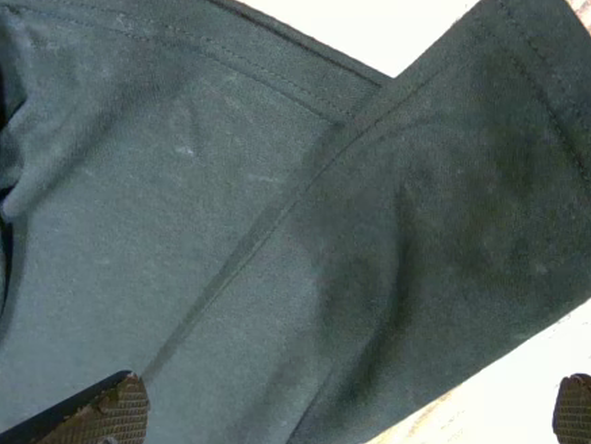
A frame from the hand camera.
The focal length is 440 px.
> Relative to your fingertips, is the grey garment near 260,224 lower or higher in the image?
Higher
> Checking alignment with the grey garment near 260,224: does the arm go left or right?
left
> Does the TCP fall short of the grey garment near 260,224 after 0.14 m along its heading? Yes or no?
No
